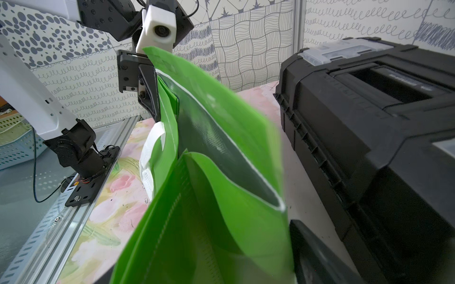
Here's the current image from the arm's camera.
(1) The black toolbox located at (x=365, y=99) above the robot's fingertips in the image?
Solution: Yes.
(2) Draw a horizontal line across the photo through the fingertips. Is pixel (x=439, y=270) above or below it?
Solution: In the photo, pixel (x=439, y=270) is below the fingertips.
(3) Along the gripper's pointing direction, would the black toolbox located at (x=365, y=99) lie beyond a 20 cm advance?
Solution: no
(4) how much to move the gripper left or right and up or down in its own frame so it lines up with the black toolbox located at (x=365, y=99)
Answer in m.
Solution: Move 0.158 m right and 0.045 m up.
